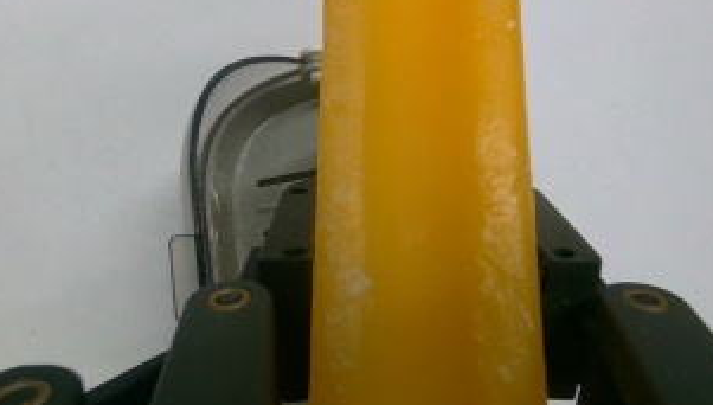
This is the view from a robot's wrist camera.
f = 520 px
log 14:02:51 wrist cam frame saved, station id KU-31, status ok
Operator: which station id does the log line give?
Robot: KU-31
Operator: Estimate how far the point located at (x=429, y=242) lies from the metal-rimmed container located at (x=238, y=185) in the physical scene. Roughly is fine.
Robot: around 100 mm
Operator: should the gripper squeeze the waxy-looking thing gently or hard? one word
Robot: gently
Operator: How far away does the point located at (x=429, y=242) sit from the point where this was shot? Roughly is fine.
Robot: around 73 mm
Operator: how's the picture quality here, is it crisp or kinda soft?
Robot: a bit soft and grainy
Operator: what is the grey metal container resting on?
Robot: it's resting on a plain white surface.
